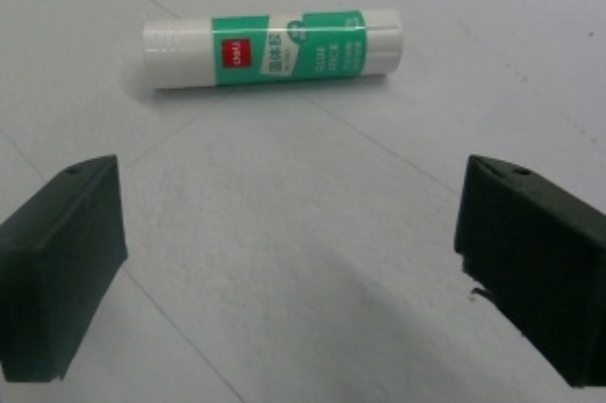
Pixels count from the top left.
Before I go further, how long is the glue stick? -> 9.5 cm
Jaw opening for the glue stick? -> 2.4 cm
